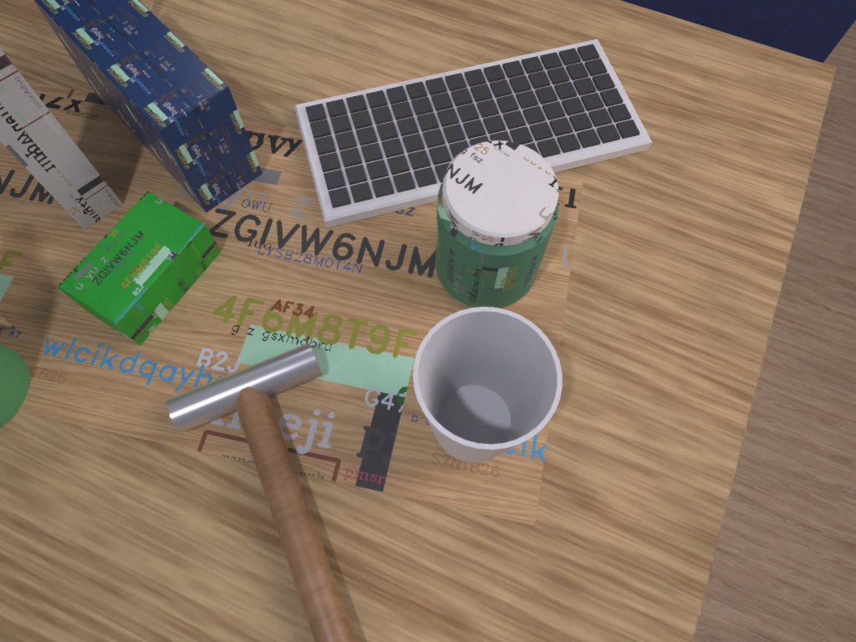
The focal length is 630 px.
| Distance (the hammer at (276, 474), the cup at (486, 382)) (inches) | 7 |
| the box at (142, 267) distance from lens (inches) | 19 |
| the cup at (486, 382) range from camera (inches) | 19 |
